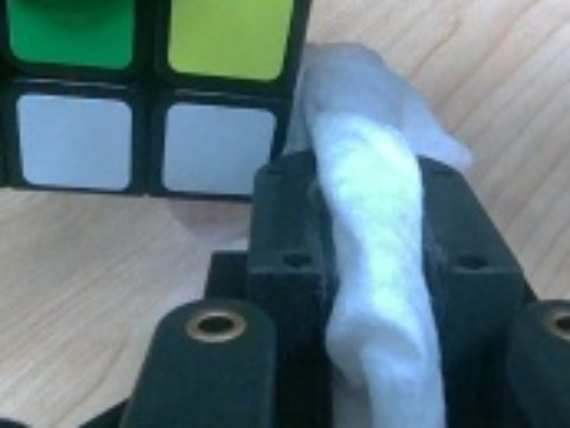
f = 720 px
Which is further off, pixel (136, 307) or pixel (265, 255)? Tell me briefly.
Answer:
Looks like pixel (136, 307).
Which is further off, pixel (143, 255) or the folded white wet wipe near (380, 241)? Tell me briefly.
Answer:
Looks like pixel (143, 255).
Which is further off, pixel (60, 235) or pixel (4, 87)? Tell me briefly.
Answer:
Looks like pixel (60, 235).
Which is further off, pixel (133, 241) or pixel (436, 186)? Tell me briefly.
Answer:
Looks like pixel (133, 241).
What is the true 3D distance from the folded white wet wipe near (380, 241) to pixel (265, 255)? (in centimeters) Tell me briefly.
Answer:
About 1.3 cm apart.
